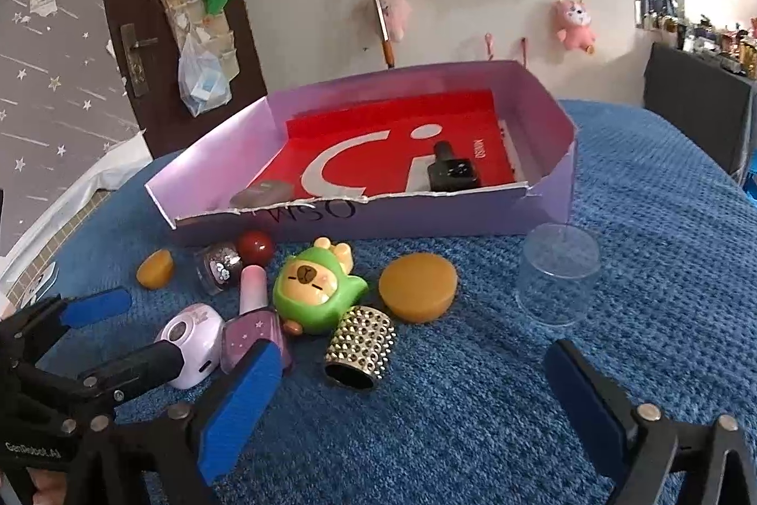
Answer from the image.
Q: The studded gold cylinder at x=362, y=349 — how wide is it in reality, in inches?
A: About 1.0 in.
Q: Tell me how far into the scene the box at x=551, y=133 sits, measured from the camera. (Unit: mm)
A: About 203 mm.
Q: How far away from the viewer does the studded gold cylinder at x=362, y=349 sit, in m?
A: About 0.127 m.
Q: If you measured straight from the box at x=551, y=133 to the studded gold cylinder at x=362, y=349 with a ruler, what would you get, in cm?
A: About 18.2 cm.
